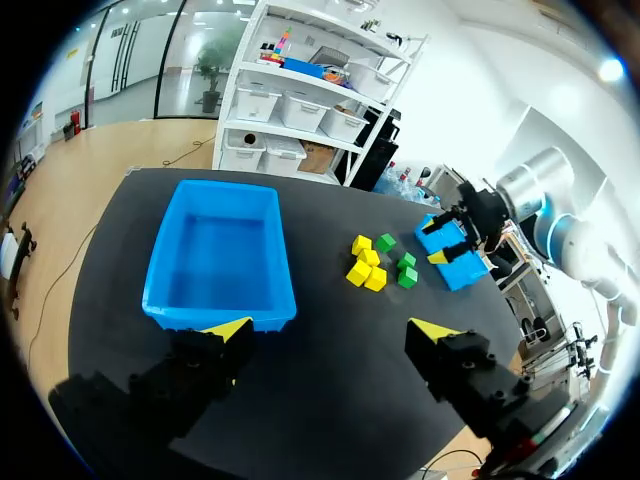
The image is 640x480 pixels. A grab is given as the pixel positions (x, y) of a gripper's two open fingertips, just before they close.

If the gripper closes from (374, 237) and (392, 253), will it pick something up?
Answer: Yes

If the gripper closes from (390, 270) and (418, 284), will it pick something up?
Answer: Yes

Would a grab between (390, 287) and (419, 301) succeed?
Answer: No

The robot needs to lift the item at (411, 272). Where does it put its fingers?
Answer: [[395, 274], [414, 286]]

